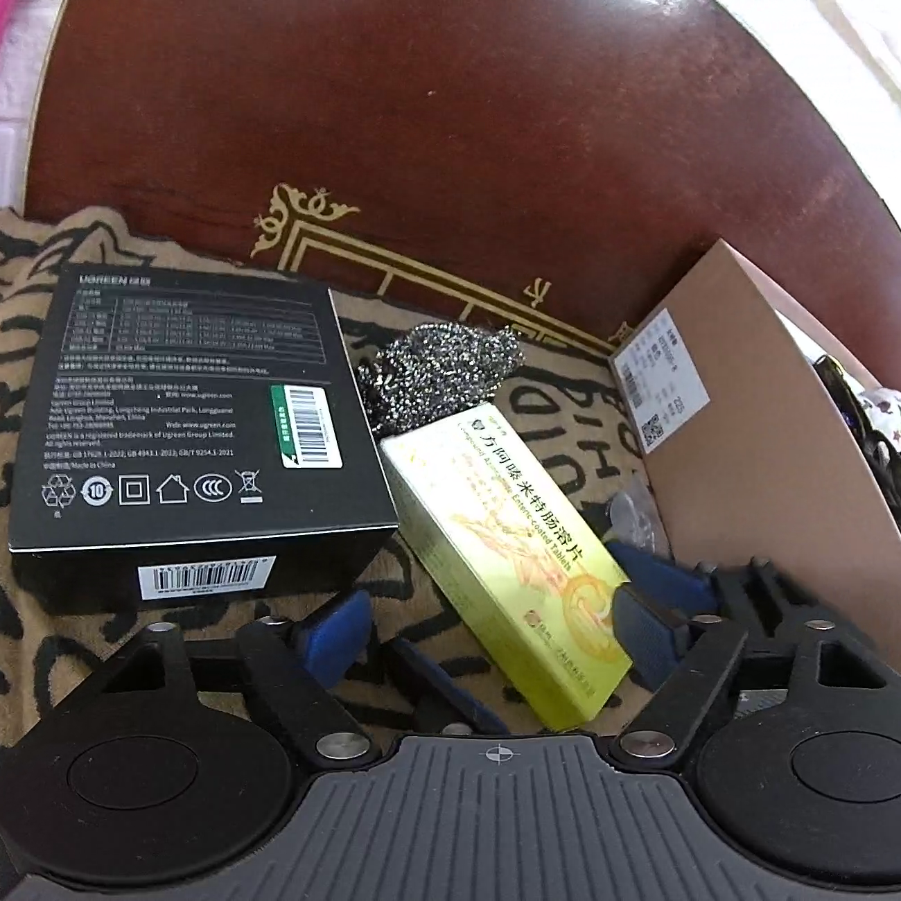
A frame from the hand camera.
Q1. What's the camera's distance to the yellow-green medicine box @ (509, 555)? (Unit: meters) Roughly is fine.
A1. Depth: 0.18 m.

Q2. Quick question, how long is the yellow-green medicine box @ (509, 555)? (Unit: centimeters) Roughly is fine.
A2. Looks like 12 cm.

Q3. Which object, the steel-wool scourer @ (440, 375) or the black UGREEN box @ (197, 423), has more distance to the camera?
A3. Probably the steel-wool scourer.

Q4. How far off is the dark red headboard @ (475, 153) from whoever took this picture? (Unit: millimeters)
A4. Roughly 228 mm.

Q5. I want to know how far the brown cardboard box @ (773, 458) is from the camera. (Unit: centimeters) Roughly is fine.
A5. About 22 cm.

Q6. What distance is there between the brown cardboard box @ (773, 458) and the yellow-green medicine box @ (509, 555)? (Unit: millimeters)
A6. About 140 mm apart.

